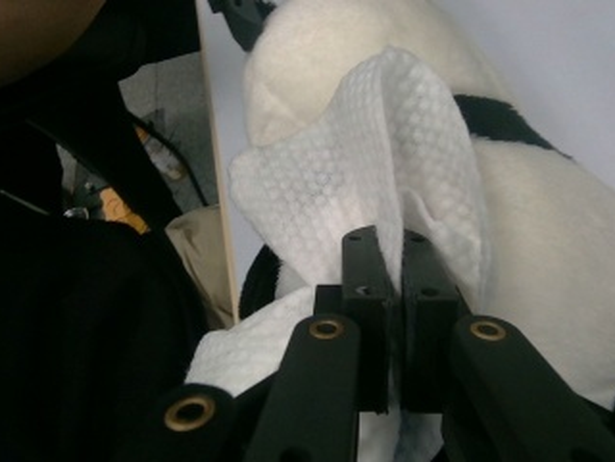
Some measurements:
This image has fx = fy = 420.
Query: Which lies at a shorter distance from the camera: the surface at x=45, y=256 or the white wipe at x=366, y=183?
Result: the white wipe at x=366, y=183
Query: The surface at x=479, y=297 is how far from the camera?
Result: about 95 millimetres
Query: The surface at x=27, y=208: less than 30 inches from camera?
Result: yes
